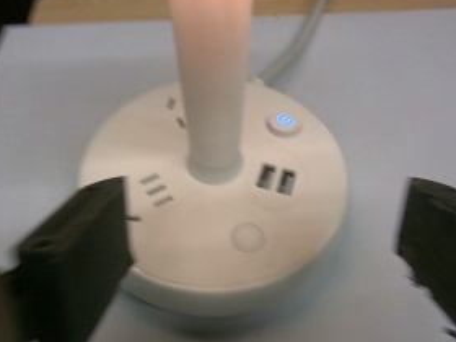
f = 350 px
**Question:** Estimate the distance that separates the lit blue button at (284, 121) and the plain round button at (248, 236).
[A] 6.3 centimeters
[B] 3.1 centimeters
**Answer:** [A]

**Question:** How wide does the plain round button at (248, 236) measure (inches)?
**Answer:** 0.5 inches.

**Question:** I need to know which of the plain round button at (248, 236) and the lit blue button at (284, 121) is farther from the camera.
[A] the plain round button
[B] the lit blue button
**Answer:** [B]

